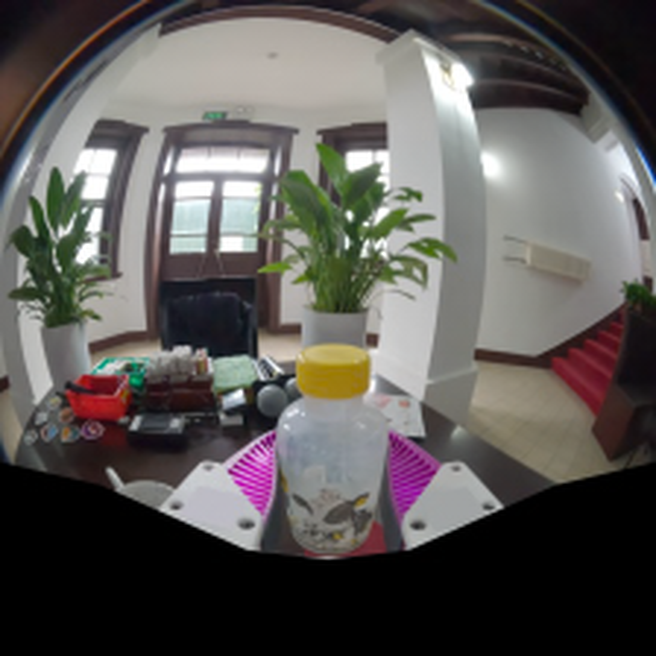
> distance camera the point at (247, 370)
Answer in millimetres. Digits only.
501
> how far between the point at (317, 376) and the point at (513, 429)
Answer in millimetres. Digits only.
1934
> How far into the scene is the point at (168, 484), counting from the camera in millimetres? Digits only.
226
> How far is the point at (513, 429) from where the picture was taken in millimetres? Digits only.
1336
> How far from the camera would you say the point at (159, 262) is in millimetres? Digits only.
2892
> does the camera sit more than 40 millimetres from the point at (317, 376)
Yes
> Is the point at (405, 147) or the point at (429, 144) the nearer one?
point at (429, 144)
